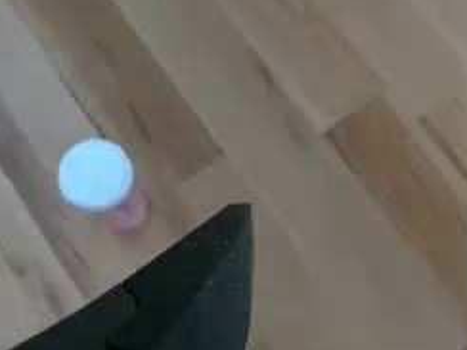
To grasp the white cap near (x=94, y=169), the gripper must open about 3 centimetres.
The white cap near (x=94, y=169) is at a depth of 23 centimetres.
